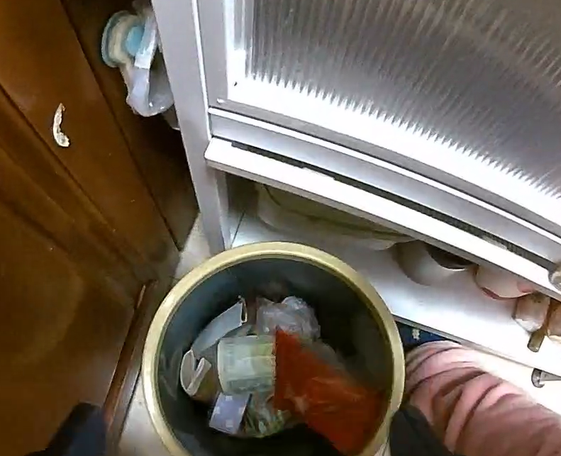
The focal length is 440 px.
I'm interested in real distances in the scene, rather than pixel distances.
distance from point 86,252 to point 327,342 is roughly 32.4cm
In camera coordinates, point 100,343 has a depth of 36.9cm.
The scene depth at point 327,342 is 51.6cm.
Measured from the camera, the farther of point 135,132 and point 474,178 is point 135,132.
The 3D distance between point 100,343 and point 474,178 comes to 33.6cm.
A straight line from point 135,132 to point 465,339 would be 45.6cm long.
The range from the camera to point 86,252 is 28.4cm.
